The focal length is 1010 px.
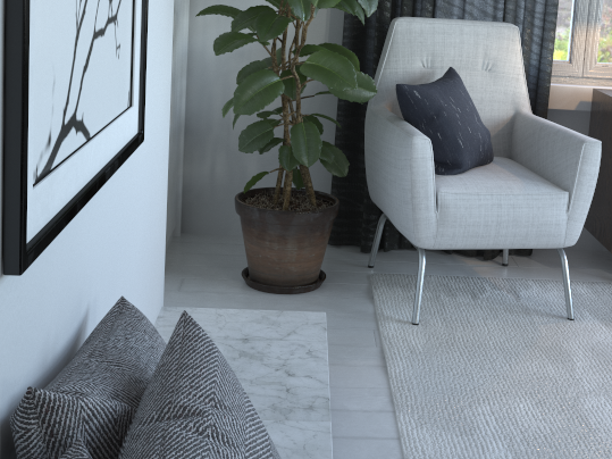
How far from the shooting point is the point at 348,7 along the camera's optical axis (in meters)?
2.81

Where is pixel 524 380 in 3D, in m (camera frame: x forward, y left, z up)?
(2.48, -0.53, -0.37)

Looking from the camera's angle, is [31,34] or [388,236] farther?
[388,236]

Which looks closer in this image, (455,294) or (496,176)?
(496,176)

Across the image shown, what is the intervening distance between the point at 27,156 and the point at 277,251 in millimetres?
1935

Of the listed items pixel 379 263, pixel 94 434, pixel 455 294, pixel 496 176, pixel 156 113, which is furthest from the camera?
pixel 379 263

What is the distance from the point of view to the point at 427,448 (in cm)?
212

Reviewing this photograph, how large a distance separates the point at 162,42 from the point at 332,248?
1.51 metres

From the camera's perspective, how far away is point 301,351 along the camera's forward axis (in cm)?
221

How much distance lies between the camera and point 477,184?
280 centimetres

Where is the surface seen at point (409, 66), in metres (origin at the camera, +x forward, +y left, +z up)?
(3.15, -0.33, 0.52)

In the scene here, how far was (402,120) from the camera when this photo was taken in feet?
9.58

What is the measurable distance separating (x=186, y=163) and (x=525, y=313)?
1.32 m

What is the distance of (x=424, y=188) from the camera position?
2.72 metres

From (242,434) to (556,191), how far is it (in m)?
1.85

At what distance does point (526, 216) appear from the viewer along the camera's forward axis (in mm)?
2790

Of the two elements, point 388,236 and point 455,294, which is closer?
point 455,294

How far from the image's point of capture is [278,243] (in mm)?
2981

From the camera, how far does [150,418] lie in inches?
45.4

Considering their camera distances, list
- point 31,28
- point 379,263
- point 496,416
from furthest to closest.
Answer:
1. point 379,263
2. point 496,416
3. point 31,28

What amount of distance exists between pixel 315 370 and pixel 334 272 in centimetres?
117

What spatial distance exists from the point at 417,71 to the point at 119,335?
6.38 ft

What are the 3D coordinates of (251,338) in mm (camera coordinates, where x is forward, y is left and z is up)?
(2274, 117, -235)
